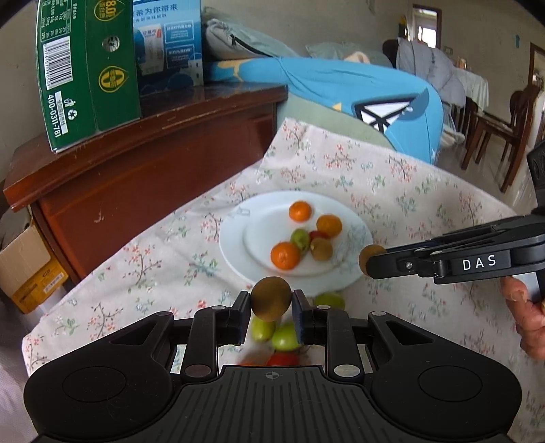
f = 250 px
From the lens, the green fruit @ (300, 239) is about 30.6 cm away.
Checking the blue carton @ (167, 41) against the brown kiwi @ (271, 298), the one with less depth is the brown kiwi.
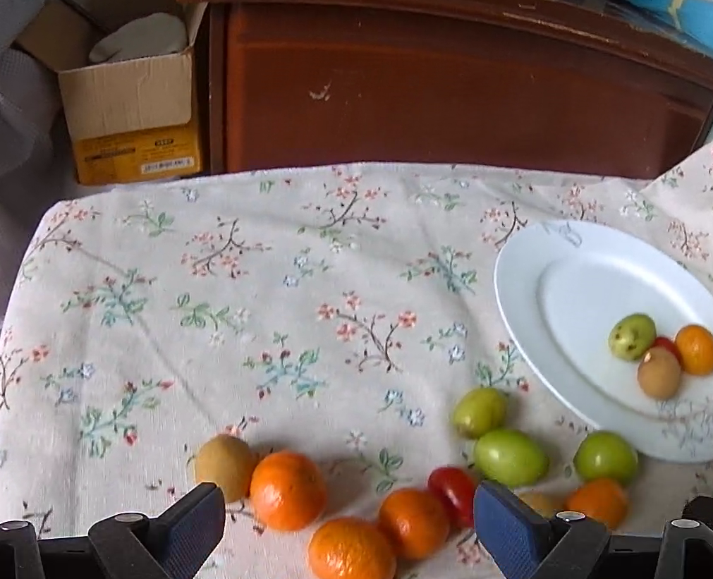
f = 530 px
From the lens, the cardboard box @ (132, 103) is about 43.1 cm away.
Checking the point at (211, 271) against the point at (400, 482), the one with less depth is the point at (400, 482).
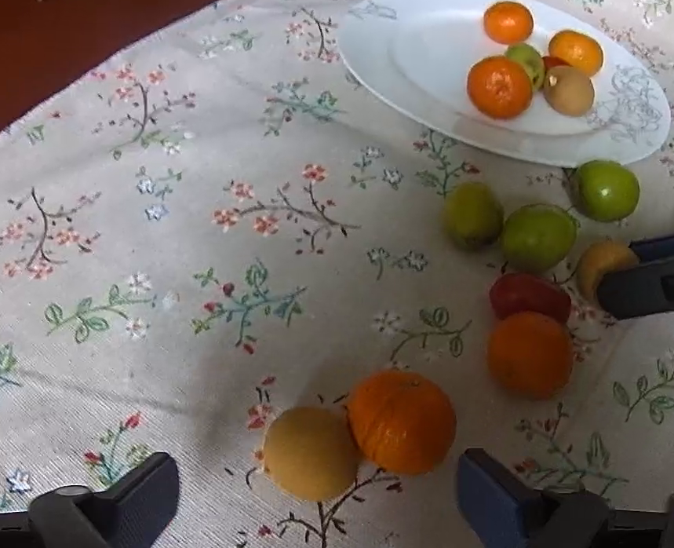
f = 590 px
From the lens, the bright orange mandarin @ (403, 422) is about 15.9 cm away.
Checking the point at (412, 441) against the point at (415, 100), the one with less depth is the point at (412, 441).
